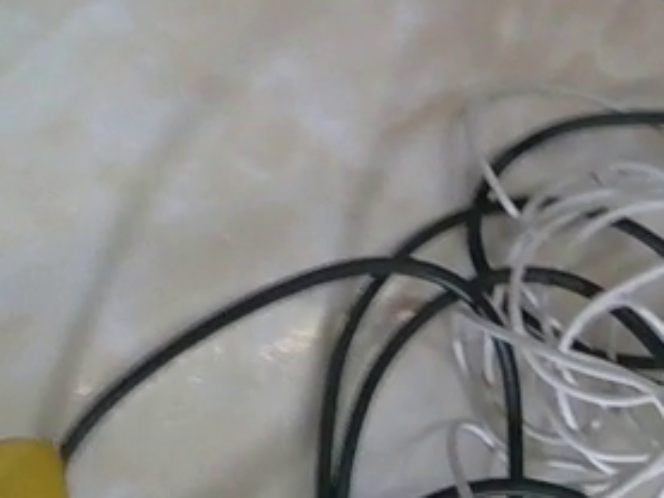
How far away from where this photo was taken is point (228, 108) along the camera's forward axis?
0.19m

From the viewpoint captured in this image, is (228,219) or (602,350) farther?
(602,350)

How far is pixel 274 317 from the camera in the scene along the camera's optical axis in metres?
0.18

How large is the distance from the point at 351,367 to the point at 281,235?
29mm

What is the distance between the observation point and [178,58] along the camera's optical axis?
0.19 meters

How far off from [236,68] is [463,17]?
0.181 feet

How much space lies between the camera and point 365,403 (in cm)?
18.3

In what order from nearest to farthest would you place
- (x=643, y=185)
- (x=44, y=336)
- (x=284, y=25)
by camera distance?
(x=44, y=336) < (x=284, y=25) < (x=643, y=185)

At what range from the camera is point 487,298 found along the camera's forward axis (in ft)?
0.61

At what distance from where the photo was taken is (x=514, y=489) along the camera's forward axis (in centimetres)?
17.8

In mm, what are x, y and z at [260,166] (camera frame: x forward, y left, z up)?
(188, 14, 17)

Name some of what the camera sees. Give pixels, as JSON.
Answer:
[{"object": "cables", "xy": [614, 331]}]

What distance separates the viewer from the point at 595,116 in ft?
0.70

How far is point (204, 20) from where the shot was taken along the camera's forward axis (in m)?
0.19

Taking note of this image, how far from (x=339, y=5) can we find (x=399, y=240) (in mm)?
52

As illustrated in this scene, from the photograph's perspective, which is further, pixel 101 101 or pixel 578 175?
pixel 578 175

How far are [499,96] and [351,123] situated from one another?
3.7 cm

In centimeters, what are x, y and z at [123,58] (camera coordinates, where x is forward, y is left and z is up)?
(18.3, 4.0, 3.7)
